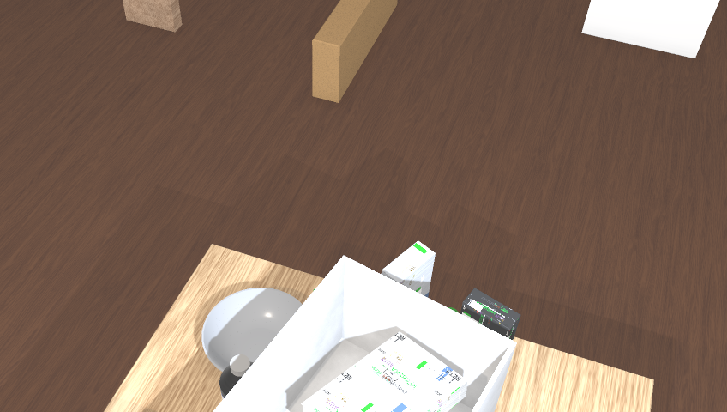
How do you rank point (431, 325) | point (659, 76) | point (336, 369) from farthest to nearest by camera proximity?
1. point (659, 76)
2. point (336, 369)
3. point (431, 325)

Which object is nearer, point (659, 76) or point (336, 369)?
point (336, 369)

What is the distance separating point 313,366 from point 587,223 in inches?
62.77

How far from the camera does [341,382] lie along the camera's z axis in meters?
1.145

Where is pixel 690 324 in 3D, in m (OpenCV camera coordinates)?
(0.995, 0.361, 2.388)

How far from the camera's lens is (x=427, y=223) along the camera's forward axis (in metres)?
2.628

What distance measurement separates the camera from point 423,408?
3.628ft

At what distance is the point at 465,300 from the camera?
1.251m

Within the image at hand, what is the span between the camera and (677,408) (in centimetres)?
218.8

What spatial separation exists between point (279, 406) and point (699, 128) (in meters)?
2.362

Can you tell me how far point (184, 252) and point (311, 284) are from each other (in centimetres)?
112.3

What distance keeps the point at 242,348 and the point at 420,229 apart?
131.2 cm

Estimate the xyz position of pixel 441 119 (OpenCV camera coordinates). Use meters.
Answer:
(0.300, -0.329, 2.999)

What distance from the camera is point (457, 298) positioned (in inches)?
95.27

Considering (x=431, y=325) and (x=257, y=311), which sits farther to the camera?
(x=257, y=311)

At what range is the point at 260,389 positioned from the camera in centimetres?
114.8

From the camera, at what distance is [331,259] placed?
250.4 centimetres

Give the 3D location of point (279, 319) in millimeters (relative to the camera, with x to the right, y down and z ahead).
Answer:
(-150, 203, 1406)

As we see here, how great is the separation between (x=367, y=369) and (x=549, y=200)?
1.710 meters

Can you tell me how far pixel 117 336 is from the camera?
227.3cm

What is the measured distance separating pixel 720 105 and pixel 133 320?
7.795ft

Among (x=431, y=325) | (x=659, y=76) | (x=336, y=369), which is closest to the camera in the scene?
(x=431, y=325)
